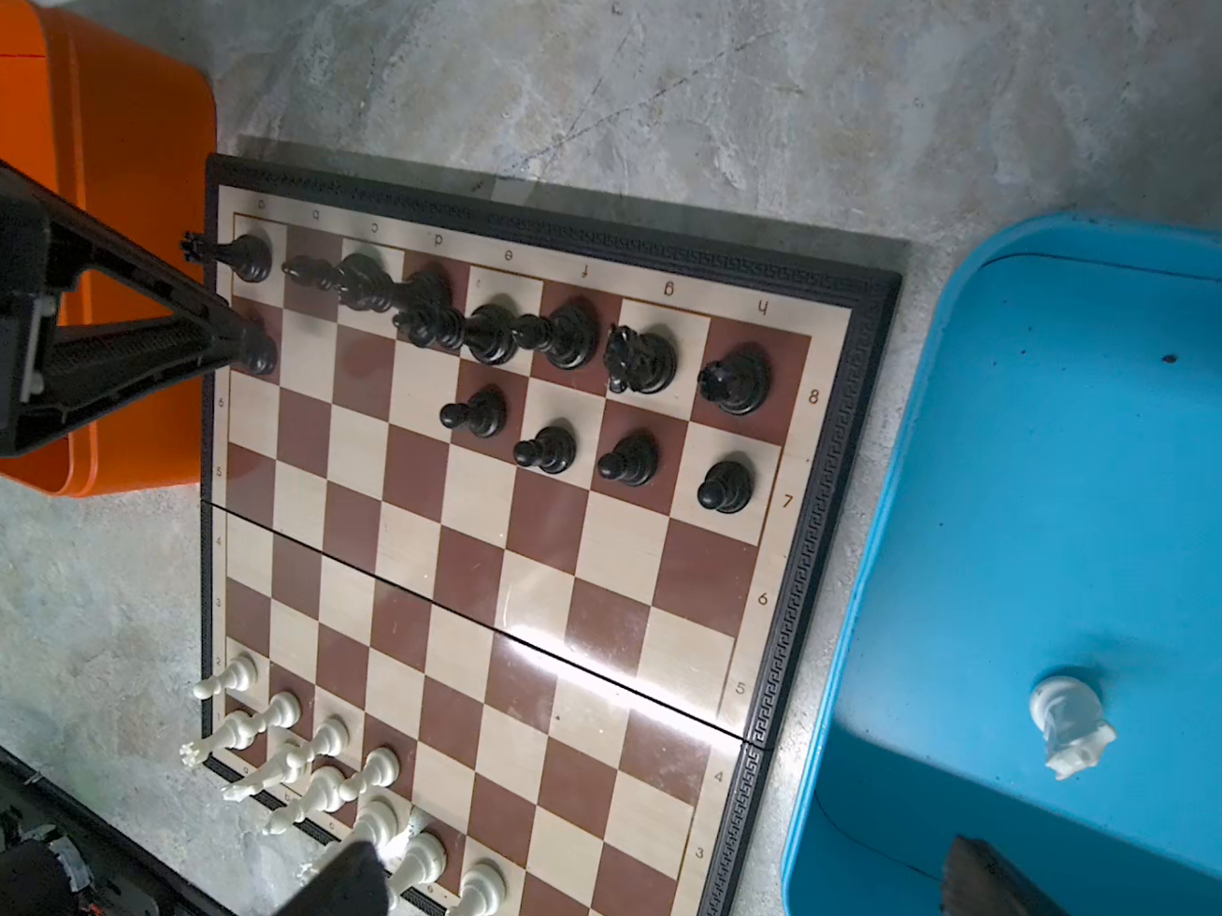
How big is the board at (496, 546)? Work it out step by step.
True span ~ 28.4 cm
Edge pixels: (431, 912), (555, 214)
Span in pixels = sqrt((555 - 431)**2 + (912 - 214)**2) = 709 px
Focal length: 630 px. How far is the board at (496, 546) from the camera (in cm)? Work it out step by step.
Depth = focal length * true span / span in pixels = 630 * 28.4 / 709 = 25.2 cm
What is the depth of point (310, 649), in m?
0.293
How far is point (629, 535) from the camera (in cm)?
21.9
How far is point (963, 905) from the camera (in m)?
0.089
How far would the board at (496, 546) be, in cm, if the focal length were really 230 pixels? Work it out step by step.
Depth = focal length * true span / span in pixels = 230 * 28.4 / 709 = 9.2 cm
